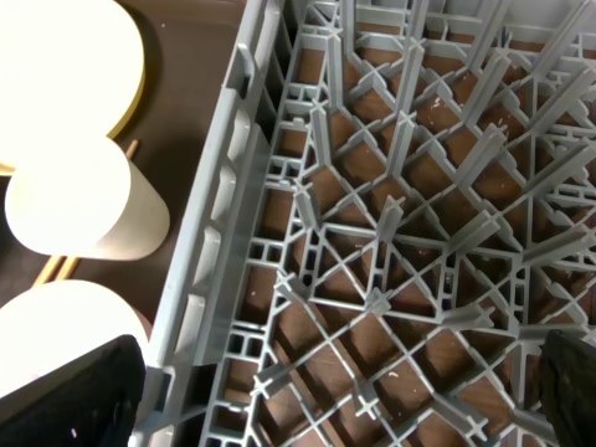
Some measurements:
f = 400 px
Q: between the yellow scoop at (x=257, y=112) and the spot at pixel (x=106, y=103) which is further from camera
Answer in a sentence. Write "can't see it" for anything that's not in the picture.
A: can't see it
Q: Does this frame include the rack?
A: yes
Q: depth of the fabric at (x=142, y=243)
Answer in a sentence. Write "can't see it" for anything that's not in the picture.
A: can't see it
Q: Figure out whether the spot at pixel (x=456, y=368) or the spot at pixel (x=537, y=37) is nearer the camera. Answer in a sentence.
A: The spot at pixel (x=537, y=37) and the spot at pixel (x=456, y=368) differ in depth, and the closer of them is the spot at pixel (x=456, y=368).
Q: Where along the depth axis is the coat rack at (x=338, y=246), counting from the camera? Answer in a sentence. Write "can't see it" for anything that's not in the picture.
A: can't see it
